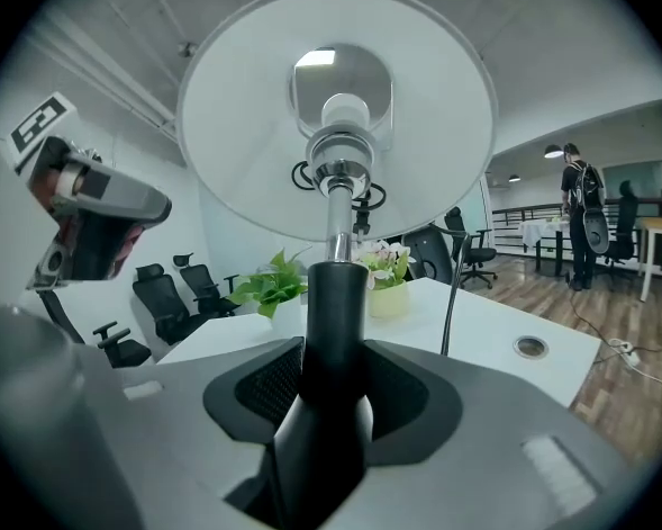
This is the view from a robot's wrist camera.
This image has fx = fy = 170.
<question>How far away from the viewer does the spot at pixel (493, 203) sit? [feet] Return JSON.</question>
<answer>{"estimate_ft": 9.0}</answer>
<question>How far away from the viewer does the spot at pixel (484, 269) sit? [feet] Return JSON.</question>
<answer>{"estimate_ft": 6.8}</answer>
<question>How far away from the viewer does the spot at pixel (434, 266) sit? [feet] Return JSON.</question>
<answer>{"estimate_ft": 3.3}</answer>
